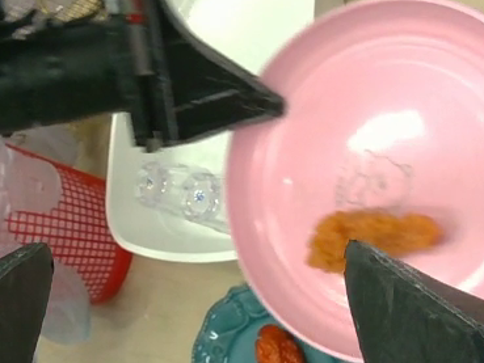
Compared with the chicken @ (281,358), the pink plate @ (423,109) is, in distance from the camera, closer.
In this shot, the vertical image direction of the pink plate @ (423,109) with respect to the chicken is up.
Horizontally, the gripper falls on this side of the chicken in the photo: left
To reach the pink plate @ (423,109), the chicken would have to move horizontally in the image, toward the right.
